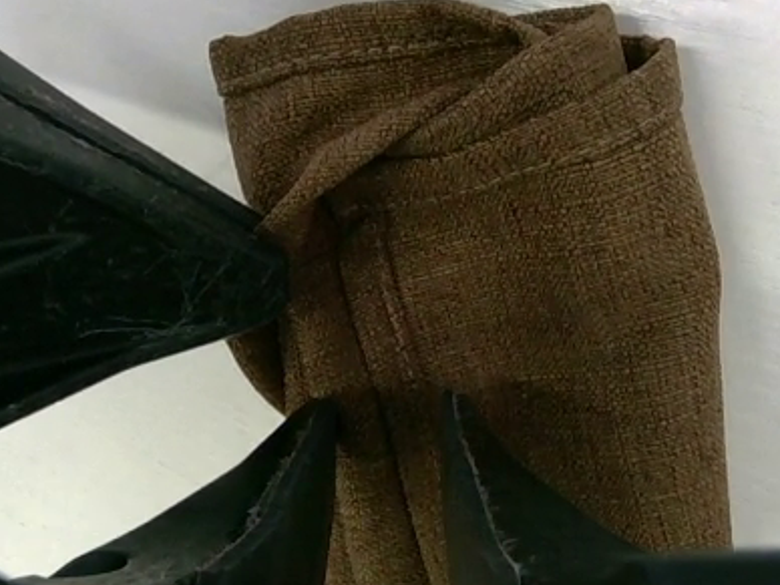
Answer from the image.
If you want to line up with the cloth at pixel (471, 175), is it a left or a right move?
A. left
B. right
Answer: B
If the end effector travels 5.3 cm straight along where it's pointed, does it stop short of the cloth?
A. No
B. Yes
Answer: A
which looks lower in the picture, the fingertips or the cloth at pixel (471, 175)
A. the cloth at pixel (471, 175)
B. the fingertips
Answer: B
